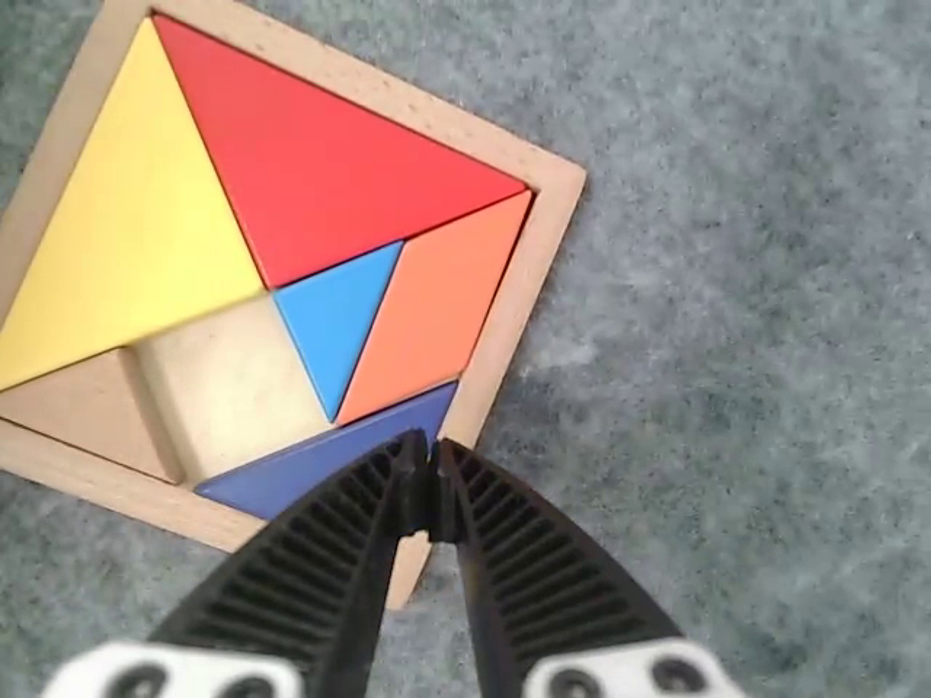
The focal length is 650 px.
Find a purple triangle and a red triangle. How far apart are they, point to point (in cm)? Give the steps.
Purple triangle: pixel (266, 486), depth ≈ 15.7 cm
Red triangle: pixel (328, 182), depth ≈ 15.7 cm
Offset in the image plane ≈ 7.4 cm
Depth offset = 15.7 - 15.7 = 0.0 cm
Straight-line distance = sqrt(offset in the image plane^2 + depth offset^2) = sqrt(7.4^2 + 0.0^2) = 7.4 cm
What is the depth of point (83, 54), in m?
0.150
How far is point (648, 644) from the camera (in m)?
0.078
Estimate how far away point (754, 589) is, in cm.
18.3
